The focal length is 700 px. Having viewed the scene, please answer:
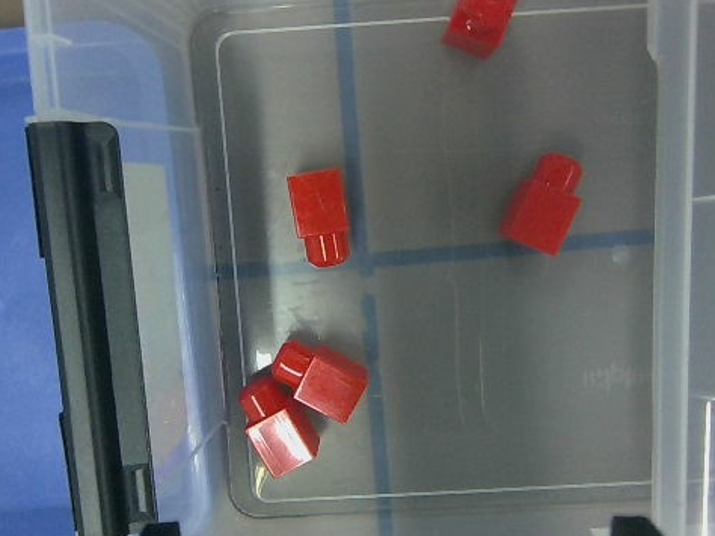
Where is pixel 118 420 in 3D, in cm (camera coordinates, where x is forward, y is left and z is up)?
(29.0, 10.1, -6.4)

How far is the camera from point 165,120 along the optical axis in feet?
1.254

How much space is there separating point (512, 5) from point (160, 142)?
0.198 metres

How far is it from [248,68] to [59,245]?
198mm

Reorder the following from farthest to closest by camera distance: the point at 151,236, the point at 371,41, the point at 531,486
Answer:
the point at 531,486 > the point at 371,41 > the point at 151,236

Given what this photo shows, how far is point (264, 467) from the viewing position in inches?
18.08

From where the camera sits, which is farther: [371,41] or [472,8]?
[371,41]

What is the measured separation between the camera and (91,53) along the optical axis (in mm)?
300

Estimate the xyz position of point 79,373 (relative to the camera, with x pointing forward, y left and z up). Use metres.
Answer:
(0.280, 0.113, -0.043)

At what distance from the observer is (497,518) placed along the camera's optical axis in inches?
18.26

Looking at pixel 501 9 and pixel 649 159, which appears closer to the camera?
pixel 501 9

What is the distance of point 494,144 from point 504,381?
0.150m

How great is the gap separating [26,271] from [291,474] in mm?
217

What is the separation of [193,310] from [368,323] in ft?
0.362

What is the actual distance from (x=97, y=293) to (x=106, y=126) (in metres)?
0.068

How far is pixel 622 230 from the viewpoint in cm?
44.0

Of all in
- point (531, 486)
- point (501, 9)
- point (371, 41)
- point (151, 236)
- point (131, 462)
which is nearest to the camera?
point (131, 462)

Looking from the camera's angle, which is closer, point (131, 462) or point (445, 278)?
point (131, 462)

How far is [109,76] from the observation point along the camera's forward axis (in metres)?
0.318

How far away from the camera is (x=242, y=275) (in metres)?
0.444

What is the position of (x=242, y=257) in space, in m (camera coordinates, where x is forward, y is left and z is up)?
(0.443, 0.073, 0.007)

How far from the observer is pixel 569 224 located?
40.4cm

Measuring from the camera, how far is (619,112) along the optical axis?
430 mm
